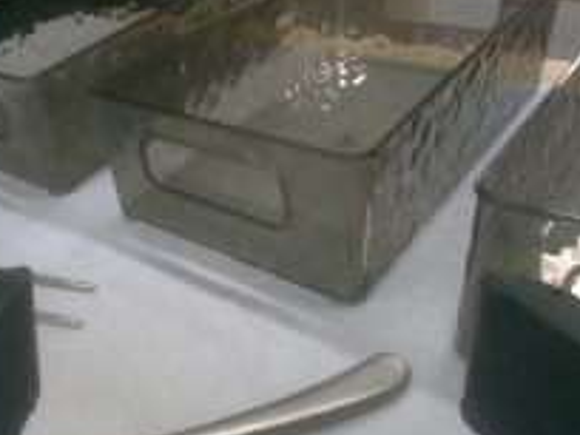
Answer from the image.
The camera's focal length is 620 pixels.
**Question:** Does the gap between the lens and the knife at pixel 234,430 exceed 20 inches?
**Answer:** No.

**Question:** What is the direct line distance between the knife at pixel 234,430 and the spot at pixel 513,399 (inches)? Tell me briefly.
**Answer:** It's about 6.0 inches.

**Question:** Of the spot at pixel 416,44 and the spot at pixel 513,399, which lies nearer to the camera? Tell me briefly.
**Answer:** The spot at pixel 513,399 is the nearer one.

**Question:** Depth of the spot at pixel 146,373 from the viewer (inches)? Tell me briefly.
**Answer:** Depth: 9.9 inches.

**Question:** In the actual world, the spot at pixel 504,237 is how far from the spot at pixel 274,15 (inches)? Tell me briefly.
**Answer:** Just about 10.5 inches.

